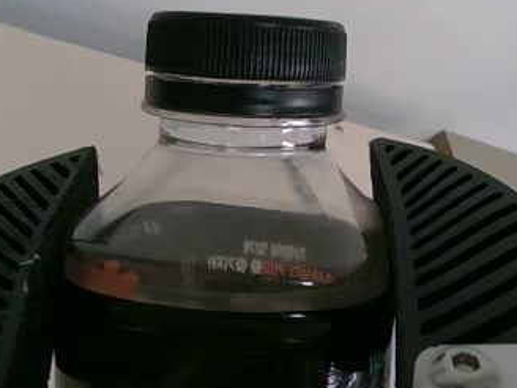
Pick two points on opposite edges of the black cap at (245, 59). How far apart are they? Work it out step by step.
True span ≈ 1.6 cm
Edges: (242, 116), (248, 15)
Span in pixels = √((248 - 242)² + (116 - 15)²) = 101 px
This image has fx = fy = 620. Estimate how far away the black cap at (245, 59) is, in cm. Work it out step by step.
Depth = focal length · true span / span in pixels = 620 · 1.6 / 101 = 9.8 cm
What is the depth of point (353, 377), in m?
0.09
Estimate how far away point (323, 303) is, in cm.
8.7
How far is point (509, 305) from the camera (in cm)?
8.0
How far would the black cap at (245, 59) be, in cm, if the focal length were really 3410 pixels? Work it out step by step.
Depth = focal length · true span / span in pixels = 3410 · 1.6 / 101 = 54.0 cm
